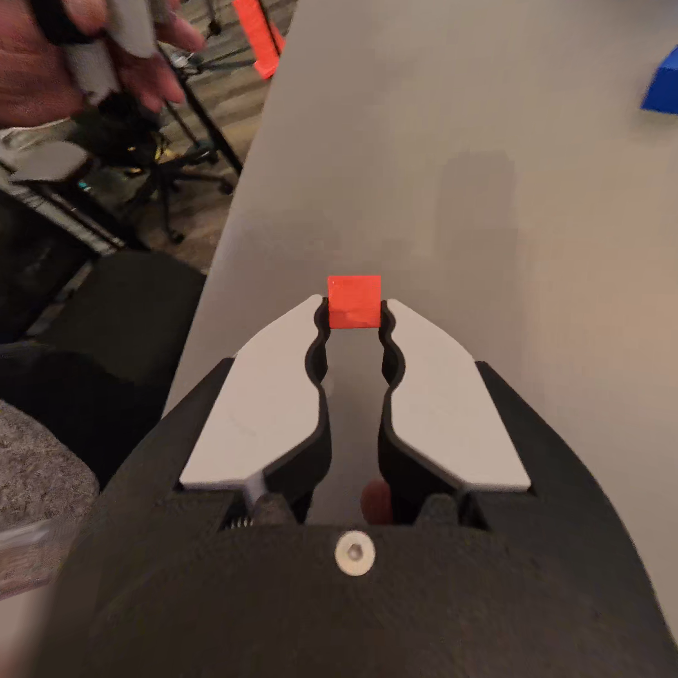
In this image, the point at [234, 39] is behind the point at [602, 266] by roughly 106.3 inches.
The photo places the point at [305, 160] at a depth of 12.0 inches.
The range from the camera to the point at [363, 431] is 7.0 inches.
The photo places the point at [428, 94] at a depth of 11.2 inches.
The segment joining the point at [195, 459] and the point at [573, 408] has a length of 6.2 inches.
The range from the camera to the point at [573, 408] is 5.8 inches.
